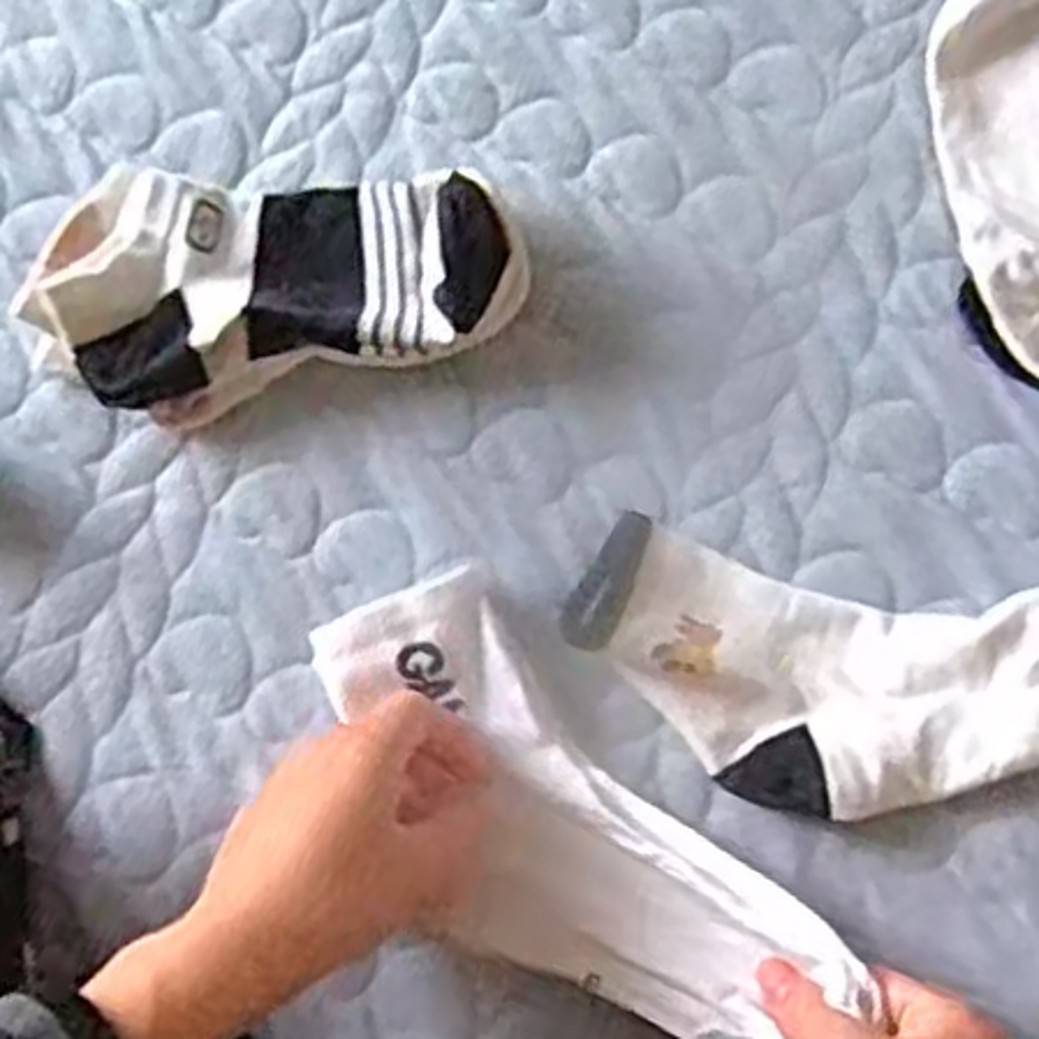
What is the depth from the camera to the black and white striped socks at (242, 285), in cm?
57.3
